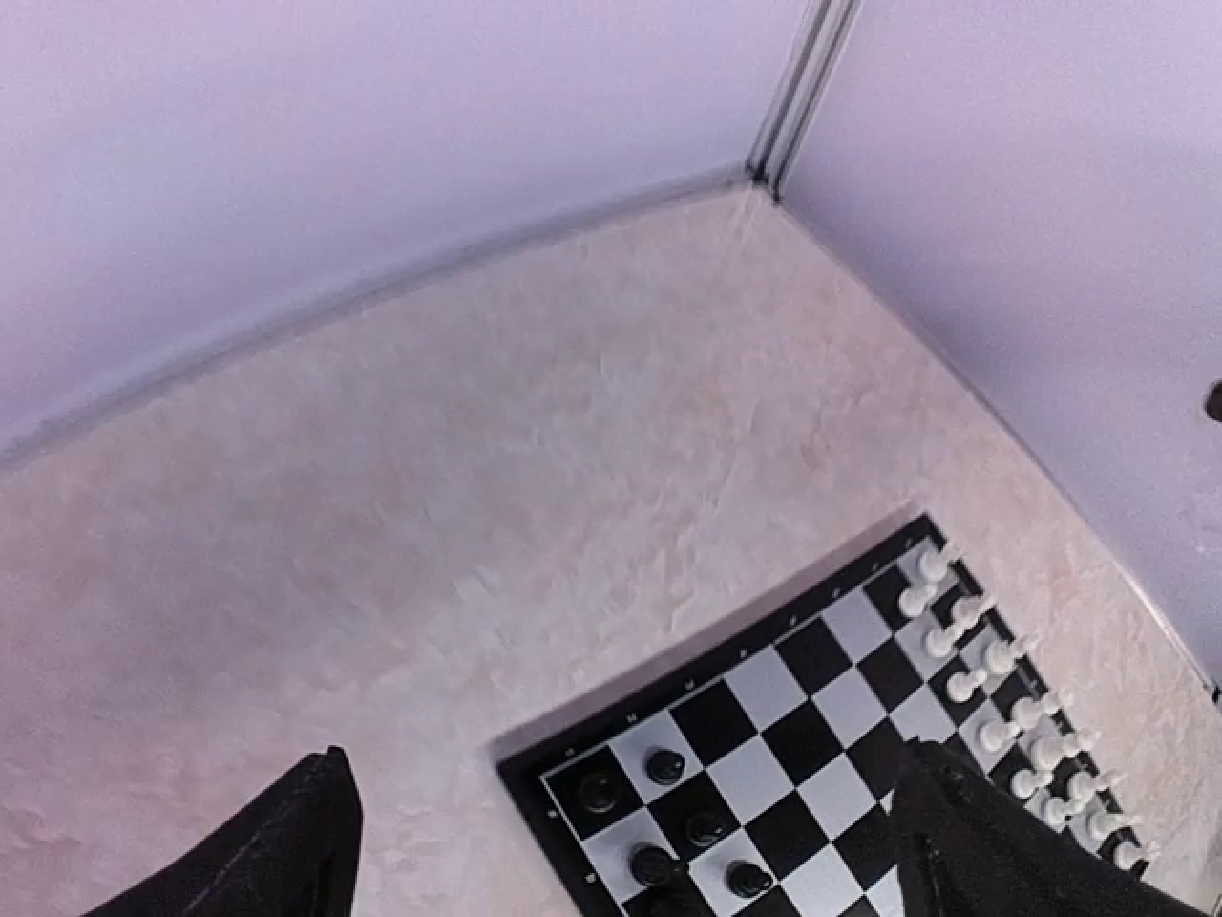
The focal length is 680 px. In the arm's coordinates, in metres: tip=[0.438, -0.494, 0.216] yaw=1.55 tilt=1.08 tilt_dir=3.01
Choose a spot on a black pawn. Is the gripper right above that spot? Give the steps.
Black pawn: at (663, 765)
Going straight down, the gripper lands at: (527, 847)
Gap right in the image ≈ 0.055 m
Gap up in the image ≈ 0.036 m
Image right, in the arm's axes = (cos(yaw), sin(yaw)) = (cos(1.55), sin(1.55)) = (0.021, 1.000)
Image up, in the arm's axes = (-sin(yaw), cos(yaw)) = (-1.000, 0.021)
Move = gap right × image right + gap up × image up = 0.055 × (0.021, 1.000) + 0.036 × (-1.000, 0.021) = (-0.035, 0.056) m
Goal = tip + move = (0.438, -0.494) + (-0.035, 0.056) = (0.403, -0.438) m
Distance to move = √((-0.035)² + 0.056²) = 0.066 m
Lined up (within 0.02 m)? 0.066 ≥ 0.02, so no
